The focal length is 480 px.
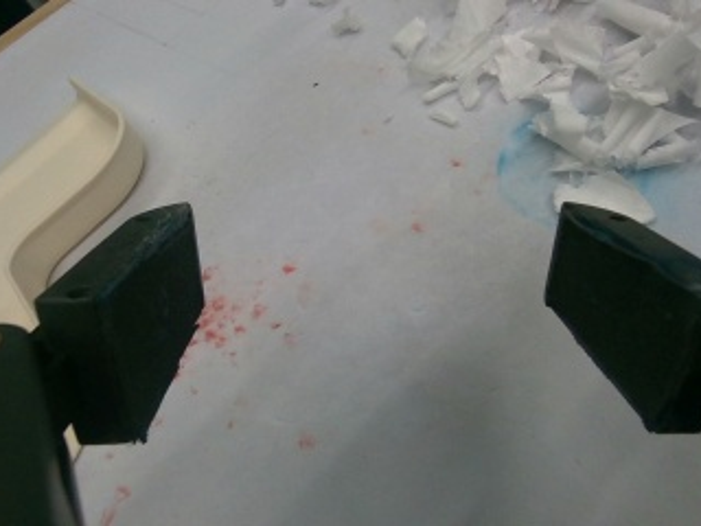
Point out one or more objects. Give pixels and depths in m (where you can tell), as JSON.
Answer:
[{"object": "dustpan", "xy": [7, 231]}, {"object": "scraps", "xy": [588, 75], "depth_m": 0.169}]

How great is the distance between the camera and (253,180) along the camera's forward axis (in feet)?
0.63

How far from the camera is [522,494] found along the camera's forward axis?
110mm

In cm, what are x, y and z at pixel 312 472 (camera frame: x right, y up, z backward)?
(-1.0, -5.5, -12.6)

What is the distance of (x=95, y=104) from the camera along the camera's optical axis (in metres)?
0.23

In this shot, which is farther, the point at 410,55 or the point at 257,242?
the point at 410,55

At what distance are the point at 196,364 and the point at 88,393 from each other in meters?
0.08

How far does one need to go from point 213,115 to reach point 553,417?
7.53 inches

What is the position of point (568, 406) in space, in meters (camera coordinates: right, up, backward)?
(0.054, -0.035, -0.117)

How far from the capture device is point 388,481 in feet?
0.39

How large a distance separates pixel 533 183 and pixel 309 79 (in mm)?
116

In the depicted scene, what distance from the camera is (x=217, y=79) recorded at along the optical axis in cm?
24.0

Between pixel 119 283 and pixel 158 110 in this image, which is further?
pixel 158 110

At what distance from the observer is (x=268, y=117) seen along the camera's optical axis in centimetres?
21.2

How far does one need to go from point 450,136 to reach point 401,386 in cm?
9.4

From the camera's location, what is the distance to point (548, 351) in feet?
0.41

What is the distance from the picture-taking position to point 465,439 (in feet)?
0.39

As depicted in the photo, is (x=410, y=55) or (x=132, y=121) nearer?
(x=410, y=55)
